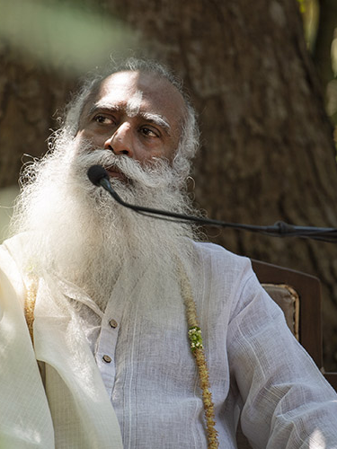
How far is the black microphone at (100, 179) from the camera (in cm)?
310.0
